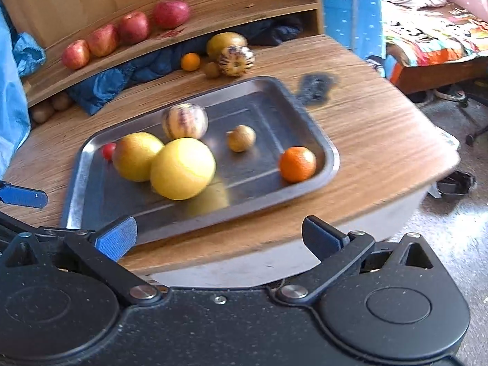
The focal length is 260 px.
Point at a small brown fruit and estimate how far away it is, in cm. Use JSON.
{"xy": [242, 138], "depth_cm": 26.8}
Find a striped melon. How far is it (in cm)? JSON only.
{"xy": [184, 119], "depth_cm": 27.9}
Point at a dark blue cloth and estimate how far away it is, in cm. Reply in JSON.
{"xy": [100, 88], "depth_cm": 43.8}
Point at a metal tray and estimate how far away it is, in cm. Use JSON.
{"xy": [247, 183], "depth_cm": 25.0}
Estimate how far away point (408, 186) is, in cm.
19.3
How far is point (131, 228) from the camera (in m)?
0.119
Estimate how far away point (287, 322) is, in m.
0.046
